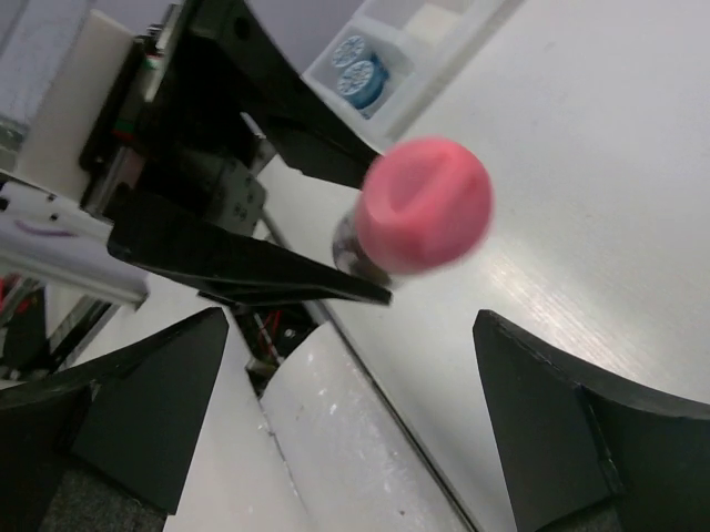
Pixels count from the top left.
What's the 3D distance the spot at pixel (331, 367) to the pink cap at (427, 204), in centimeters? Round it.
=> 43 centimetres
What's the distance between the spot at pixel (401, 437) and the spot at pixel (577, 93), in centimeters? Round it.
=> 43 centimetres
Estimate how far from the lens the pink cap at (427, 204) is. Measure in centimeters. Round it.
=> 13 centimetres
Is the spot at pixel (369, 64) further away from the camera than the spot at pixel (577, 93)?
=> yes
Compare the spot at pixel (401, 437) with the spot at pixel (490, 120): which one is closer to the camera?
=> the spot at pixel (401, 437)
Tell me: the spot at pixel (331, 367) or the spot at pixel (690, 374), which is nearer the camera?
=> the spot at pixel (690, 374)
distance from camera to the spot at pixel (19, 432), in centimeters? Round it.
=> 6 centimetres
